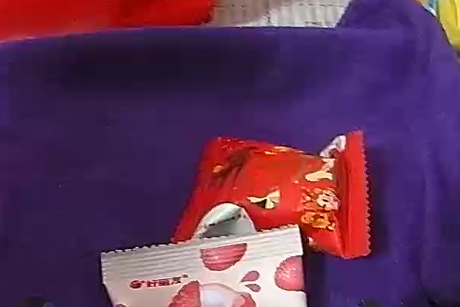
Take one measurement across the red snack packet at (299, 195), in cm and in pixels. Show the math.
Physical span ~ 6.7 cm
Endpoints: (192, 195), (368, 195)
Apparent span = 368 - 192 = 176 px
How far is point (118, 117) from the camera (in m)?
0.23
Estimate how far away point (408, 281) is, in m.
0.16
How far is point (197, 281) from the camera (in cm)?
15.3
